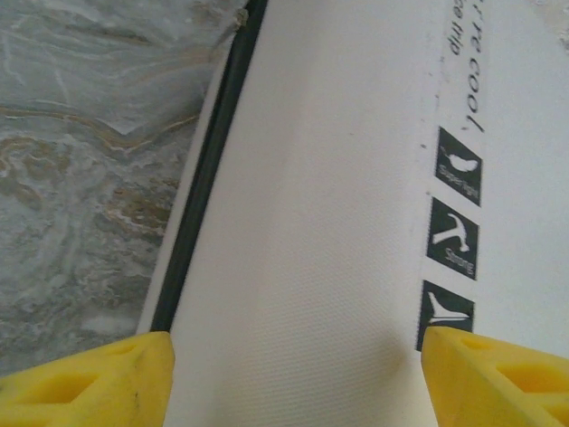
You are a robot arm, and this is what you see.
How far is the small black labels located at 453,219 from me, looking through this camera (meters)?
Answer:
0.118 m
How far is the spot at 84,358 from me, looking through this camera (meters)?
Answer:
0.075 m
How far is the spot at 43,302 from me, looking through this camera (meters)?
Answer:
0.228 m
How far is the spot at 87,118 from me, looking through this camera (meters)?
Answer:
0.262 m
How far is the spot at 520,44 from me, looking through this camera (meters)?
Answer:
0.169 m
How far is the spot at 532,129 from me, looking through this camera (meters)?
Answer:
0.161 m
